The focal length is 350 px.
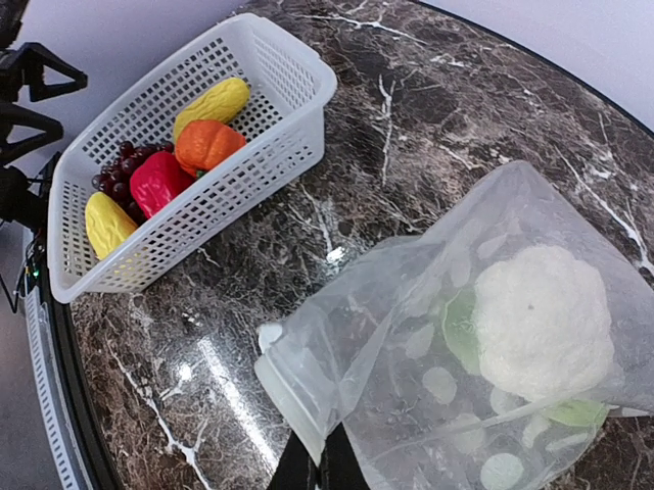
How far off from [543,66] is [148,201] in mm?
492

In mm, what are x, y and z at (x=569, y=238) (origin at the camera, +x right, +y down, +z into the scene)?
(215, -6, 246)

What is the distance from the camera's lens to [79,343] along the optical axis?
0.382 m

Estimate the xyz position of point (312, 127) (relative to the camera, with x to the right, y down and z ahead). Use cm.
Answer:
(-0.5, -10.5, 29.9)

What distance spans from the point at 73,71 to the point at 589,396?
0.543m

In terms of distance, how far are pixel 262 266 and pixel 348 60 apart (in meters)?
0.303

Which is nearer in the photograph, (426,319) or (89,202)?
(426,319)

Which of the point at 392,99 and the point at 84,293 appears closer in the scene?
the point at 392,99

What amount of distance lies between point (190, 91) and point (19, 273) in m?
0.483

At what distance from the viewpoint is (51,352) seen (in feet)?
1.289

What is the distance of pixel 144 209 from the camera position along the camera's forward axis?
0.346m

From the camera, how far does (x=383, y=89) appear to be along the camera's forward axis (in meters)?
0.387

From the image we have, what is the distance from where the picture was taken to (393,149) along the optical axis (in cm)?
34.8

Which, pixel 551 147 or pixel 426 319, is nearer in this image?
pixel 426 319

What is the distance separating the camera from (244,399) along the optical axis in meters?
0.289

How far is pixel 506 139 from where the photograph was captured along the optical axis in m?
0.311

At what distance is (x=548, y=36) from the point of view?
12.62 inches
